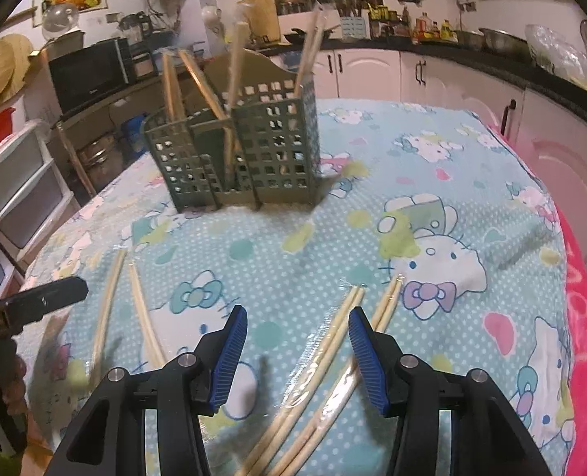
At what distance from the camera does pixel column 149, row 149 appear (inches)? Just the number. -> 9.1
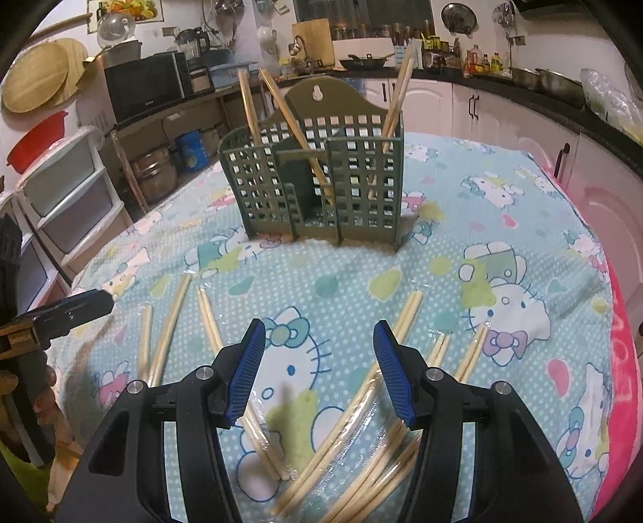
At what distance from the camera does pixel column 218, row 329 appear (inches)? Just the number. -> 7.6
